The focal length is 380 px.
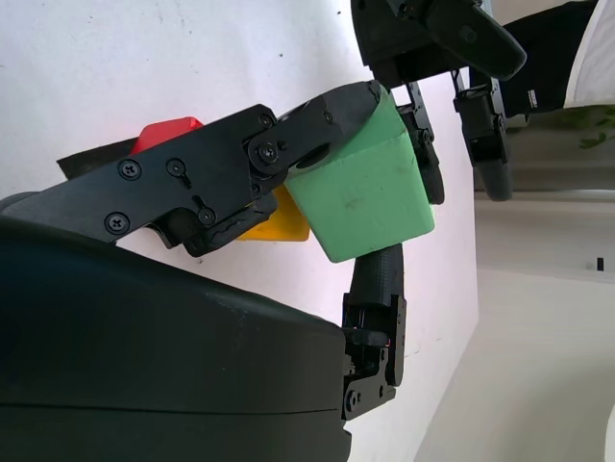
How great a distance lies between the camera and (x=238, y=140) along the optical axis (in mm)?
88

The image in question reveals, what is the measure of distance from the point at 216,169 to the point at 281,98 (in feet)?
0.789

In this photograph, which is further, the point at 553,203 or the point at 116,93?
the point at 553,203

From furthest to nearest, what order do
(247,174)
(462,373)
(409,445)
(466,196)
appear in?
(462,373), (466,196), (409,445), (247,174)

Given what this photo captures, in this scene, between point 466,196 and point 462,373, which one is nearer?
point 466,196

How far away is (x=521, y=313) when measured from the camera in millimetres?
1263

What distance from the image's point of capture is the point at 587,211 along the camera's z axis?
204.5 cm

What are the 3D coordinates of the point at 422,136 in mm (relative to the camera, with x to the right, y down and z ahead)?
(74, -67, 262)

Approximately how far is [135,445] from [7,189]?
0.172m

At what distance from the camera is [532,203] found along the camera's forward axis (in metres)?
2.265

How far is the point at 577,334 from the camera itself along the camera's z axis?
113.4 centimetres

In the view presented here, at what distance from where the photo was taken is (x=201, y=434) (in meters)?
0.061

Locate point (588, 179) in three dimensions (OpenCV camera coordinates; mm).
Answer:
(1547, -299, 2118)

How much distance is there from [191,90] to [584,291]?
5.054ft

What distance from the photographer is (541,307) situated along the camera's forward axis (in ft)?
4.208

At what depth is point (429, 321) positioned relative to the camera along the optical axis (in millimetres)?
633

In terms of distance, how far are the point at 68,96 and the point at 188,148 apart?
153 millimetres

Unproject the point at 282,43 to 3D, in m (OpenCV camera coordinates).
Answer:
(-0.026, -0.151, 0.302)

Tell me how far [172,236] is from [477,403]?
3.452 ft

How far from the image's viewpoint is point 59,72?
18.3 centimetres

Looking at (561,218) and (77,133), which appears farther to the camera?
(561,218)

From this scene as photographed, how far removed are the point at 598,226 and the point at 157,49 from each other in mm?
2210

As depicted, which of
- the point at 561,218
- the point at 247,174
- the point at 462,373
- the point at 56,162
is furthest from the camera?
the point at 561,218
